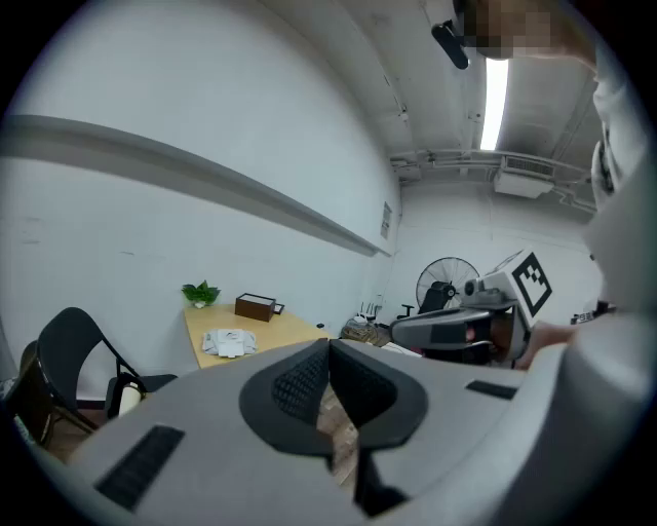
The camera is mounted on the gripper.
Which sits closer to the camera, pixel 190,328 or the black standing fan at pixel 448,283, in this frame?
pixel 190,328
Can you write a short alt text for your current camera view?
A fisheye view past dark gripper jaws of a room with a wooden table against the wall and a person at the right edge.
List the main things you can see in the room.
Table, potted plant, brown box, chairs, fan, ceiling light
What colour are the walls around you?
The walls are white.
